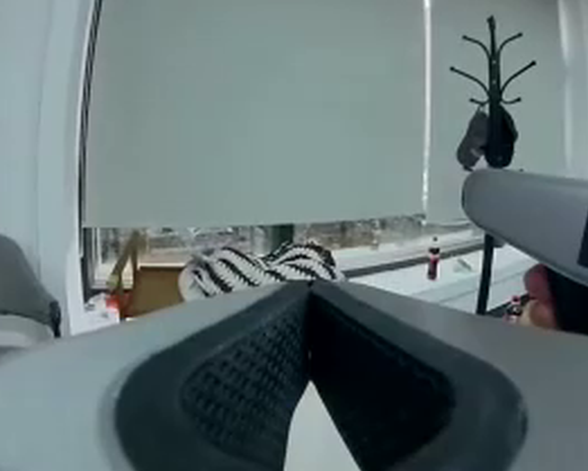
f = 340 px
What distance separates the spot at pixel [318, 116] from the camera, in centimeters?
about 152.7 cm
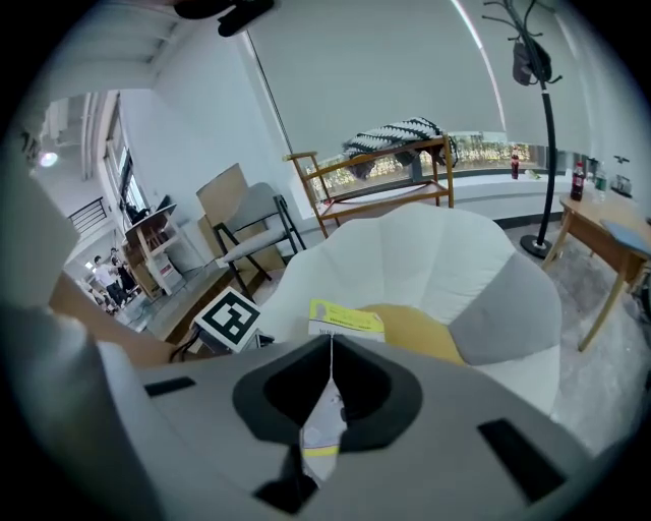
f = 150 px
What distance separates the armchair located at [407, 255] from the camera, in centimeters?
about 52.5 cm
